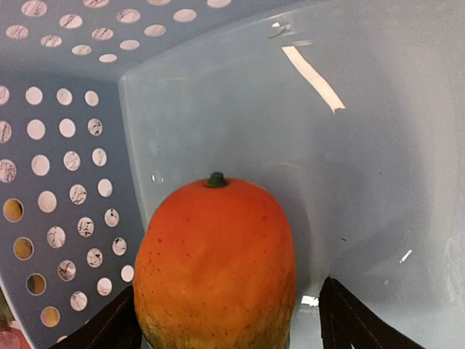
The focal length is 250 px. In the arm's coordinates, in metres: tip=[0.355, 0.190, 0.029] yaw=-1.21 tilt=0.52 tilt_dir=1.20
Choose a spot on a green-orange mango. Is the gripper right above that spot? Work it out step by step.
Green-orange mango: at (218, 262)
Going straight down, the gripper lands at: (245, 277)
Offset right in the picture ≈ 0.006 m (as if seen from straight overhead; perspective puts the point's pixel left of the landing spot)
Offset up in the picture ≈ 0.031 m
Picture right, in the arm's axes = (cos(yaw), sin(yaw)) = (cos(-1.21), sin(-1.21)) = (0.353, -0.936)
Picture up, in the arm's axes = (-sin(yaw), cos(yaw)) = (0.936, 0.353)
Move = offset right × picture right + offset up × picture up = 0.006 × (0.353, -0.936) + 0.031 × (0.936, 0.353) = (0.031, 0.005) m
New position = tip + move = (0.355, 0.190) + (0.031, 0.005) = (0.386, 0.195) m
Length of the move = √(0.031² + 0.005²) = 0.031 m
Lined up (within 0.02 m)? 0.031 ≥ 0.02, so no
